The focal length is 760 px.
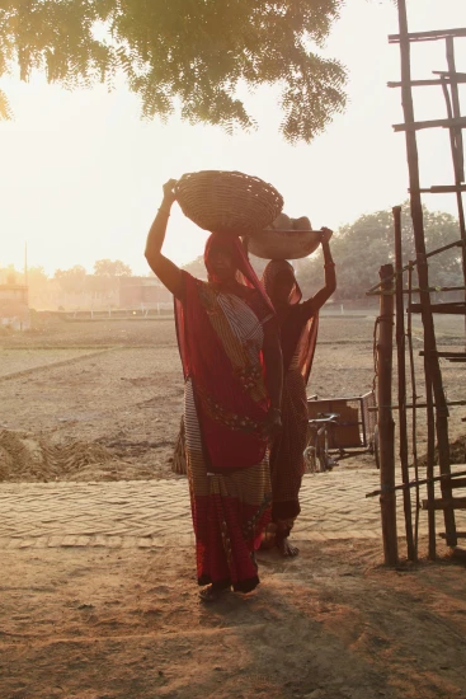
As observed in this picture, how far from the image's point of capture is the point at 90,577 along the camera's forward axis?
4.83 meters

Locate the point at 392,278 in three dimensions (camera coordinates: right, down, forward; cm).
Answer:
(105, -46, 494)

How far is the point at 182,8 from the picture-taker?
667 centimetres

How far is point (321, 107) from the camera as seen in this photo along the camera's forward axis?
7.61m

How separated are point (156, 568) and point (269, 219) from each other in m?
2.35

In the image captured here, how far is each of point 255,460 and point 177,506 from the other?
2.57 metres

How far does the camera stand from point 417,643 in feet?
11.6

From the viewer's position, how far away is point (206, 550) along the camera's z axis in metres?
4.28

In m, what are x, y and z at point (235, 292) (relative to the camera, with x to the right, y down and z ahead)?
(0.02, -0.34, 4.48)

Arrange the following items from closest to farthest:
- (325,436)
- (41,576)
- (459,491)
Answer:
1. (41,576)
2. (459,491)
3. (325,436)

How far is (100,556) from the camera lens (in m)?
5.33

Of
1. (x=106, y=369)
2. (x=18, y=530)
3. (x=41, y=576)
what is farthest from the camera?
(x=106, y=369)

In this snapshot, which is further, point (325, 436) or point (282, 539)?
point (325, 436)

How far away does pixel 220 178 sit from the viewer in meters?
4.24

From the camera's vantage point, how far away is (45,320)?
6037cm

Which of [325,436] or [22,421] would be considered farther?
[22,421]

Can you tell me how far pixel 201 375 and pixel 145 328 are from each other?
41.6m

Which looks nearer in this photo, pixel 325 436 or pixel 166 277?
pixel 166 277

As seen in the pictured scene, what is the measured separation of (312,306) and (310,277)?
59.9 m

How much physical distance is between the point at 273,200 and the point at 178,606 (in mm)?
2366

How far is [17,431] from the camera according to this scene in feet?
41.3

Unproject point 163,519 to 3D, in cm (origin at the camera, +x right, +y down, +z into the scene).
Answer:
(-57, 138, 635)

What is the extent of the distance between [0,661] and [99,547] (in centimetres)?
209
